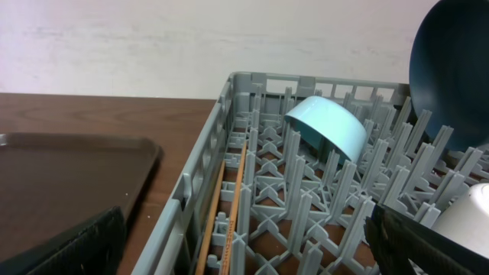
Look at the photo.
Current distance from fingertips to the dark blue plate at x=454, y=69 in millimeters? 445
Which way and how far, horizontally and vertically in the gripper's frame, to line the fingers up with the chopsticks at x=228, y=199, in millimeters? 19 left / 136 down
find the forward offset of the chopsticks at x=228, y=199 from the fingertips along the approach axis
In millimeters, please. 186
